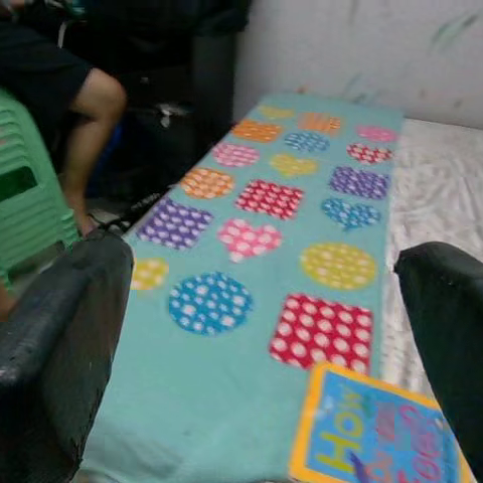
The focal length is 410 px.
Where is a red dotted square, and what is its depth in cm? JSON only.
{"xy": [317, 329], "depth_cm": 59.6}
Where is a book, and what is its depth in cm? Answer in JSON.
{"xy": [366, 430], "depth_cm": 47.0}
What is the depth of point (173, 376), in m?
0.515
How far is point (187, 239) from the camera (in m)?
0.757
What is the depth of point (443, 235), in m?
0.812
